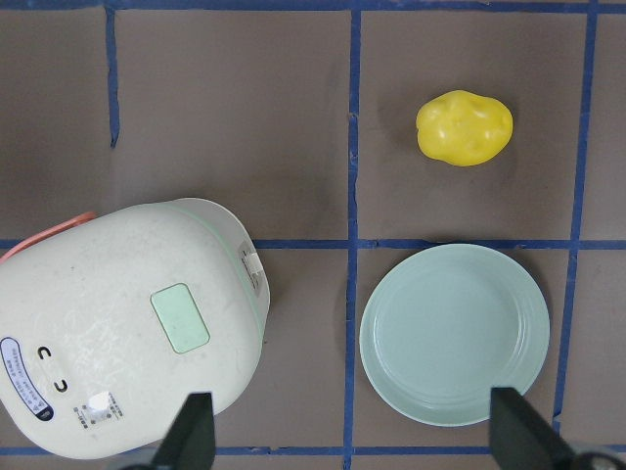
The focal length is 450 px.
What is the 3D position of the green button relative to the camera, given as x, y, z in mm with axes x right, y down, z forward? Answer: (-94, 52, 301)
